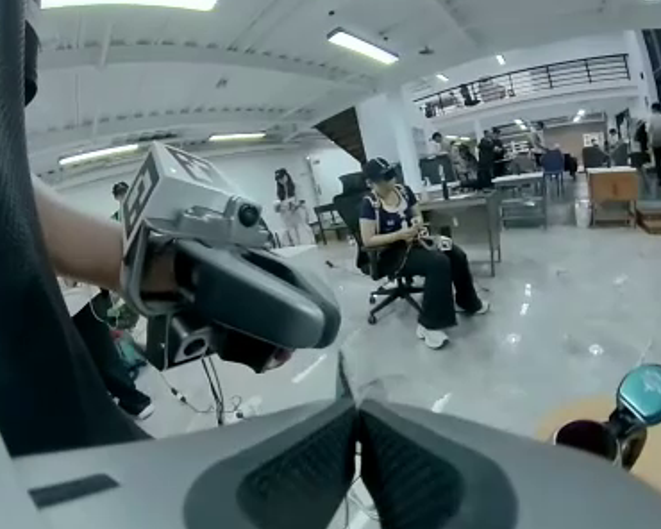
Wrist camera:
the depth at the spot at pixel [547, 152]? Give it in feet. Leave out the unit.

10.7

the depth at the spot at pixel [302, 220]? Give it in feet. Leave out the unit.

12.2

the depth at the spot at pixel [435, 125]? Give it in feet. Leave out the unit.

14.1

